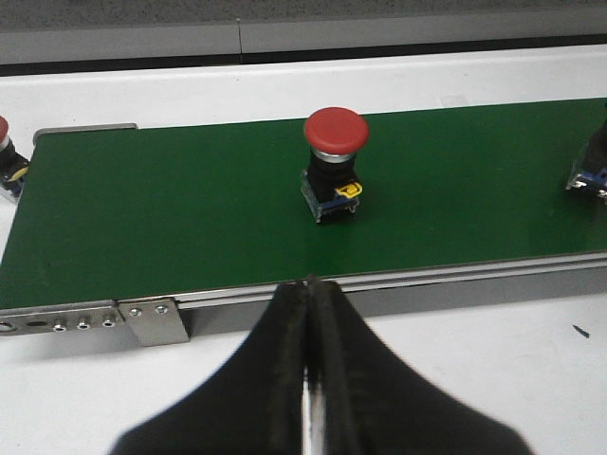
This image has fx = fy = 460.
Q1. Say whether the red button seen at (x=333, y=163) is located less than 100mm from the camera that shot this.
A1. No

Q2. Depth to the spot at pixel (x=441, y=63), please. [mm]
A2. About 543mm

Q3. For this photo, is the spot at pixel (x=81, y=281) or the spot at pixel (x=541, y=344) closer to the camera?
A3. The spot at pixel (x=81, y=281)

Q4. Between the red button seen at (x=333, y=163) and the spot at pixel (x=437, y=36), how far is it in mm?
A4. About 346mm

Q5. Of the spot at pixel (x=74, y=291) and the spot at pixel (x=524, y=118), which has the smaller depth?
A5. The spot at pixel (x=74, y=291)

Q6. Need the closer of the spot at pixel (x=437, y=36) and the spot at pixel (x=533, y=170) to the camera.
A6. The spot at pixel (x=533, y=170)

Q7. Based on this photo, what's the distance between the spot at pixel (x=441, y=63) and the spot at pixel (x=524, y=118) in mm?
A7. About 180mm

